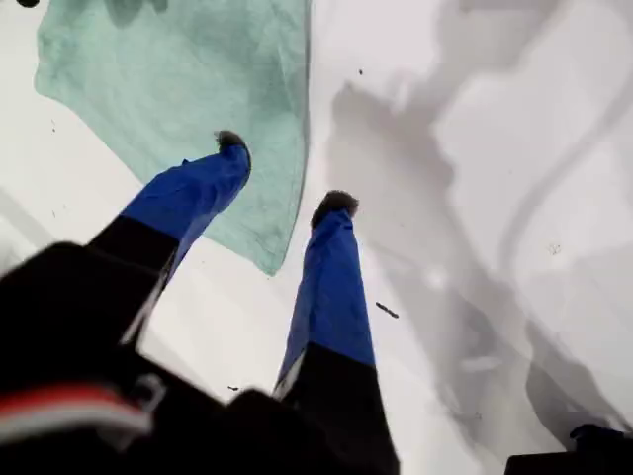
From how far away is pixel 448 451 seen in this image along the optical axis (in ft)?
0.952

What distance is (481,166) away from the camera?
24.5 centimetres

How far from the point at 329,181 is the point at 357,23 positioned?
0.088 metres

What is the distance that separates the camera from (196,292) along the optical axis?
14.67 inches

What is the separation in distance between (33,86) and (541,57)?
40.0 centimetres

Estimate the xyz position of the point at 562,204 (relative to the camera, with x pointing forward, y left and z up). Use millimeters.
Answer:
(230, -117, 16)

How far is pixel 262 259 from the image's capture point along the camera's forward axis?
0.333m

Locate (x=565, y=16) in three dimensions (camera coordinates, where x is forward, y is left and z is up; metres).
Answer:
(0.215, -0.110, 0.097)

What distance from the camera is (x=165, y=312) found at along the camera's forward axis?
1.301 ft

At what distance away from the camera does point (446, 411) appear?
0.933 ft

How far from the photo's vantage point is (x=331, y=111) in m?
0.281

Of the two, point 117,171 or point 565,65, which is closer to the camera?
point 565,65

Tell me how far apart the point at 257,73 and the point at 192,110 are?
0.196 feet

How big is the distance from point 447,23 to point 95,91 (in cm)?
27.3

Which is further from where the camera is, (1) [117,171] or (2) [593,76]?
(1) [117,171]

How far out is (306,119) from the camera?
0.948ft

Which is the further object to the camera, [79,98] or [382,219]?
[79,98]

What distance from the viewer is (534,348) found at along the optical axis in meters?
0.251

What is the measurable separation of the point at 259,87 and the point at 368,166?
0.270ft

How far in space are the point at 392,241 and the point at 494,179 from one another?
6.5 centimetres

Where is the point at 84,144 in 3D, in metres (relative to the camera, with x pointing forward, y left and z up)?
(0.402, 0.188, 0.076)
